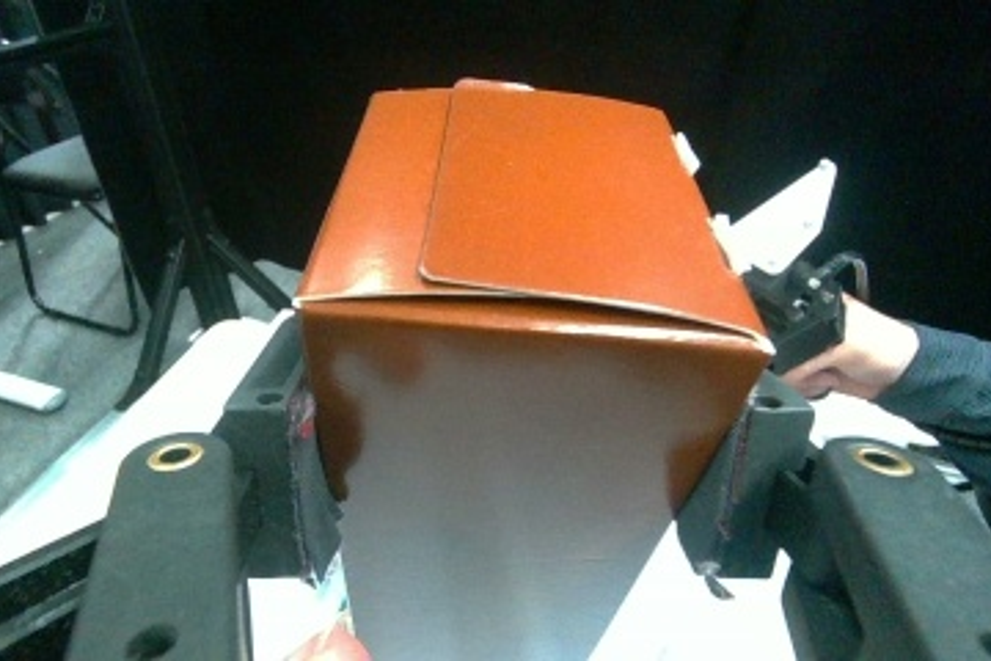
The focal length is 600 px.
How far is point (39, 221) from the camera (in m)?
2.24
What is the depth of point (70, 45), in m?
1.13
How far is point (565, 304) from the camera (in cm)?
7.0
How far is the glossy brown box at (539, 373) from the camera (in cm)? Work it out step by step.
Real span ≈ 5.3 cm
Endpoints: (312, 373), (758, 373)
Span in pixels = 758 - 312 = 446 px
Distance from the camera = focal length × real span / span in pixels = 600 × 5.3 / 446 = 7.1 cm
